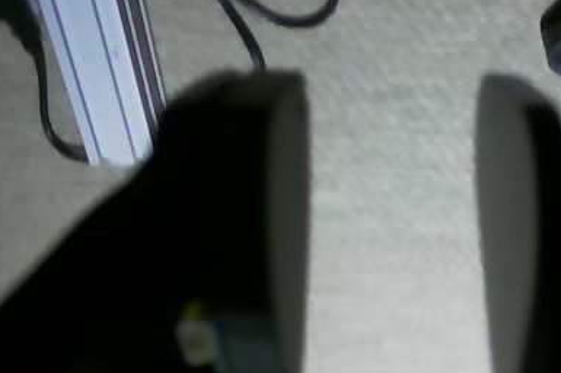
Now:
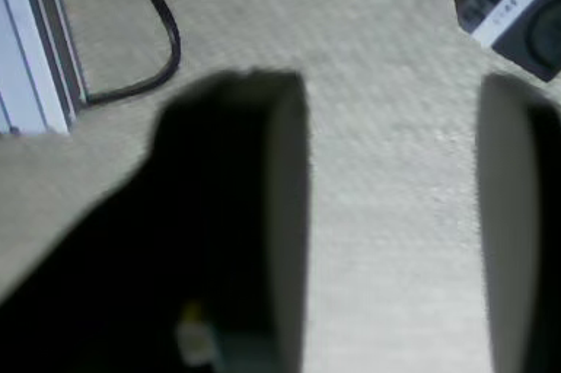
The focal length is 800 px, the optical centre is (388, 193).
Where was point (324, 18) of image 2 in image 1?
[410, 54]
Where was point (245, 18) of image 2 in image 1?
[332, 53]
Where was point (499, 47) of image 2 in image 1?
out of view
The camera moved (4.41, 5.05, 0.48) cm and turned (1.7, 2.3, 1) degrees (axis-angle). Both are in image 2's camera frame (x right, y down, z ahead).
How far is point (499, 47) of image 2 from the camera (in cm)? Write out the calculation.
In image 1: out of view, so can't triangulate
Estimated depth ~ 63.2 cm
